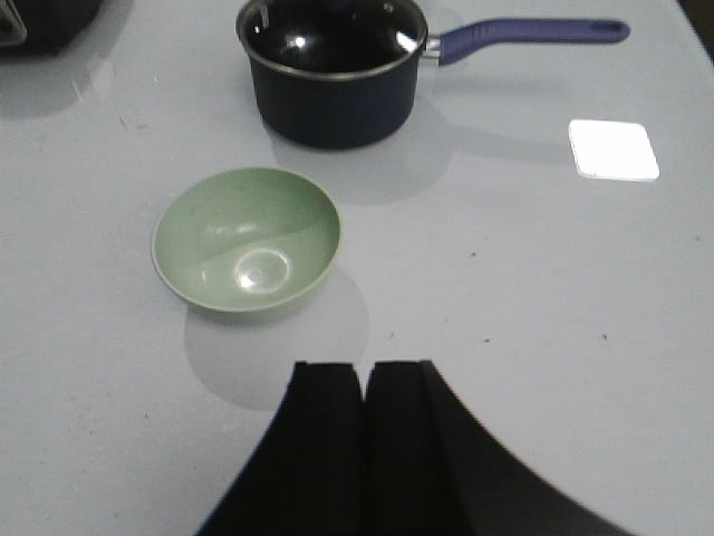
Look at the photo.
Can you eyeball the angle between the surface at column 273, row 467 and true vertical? 52°
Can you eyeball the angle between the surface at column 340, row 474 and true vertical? 48°
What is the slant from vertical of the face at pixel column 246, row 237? 88°
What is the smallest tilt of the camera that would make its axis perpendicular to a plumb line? 54°
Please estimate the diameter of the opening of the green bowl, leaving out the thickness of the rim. 13.2 centimetres
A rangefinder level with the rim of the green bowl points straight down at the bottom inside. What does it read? 5.2 centimetres
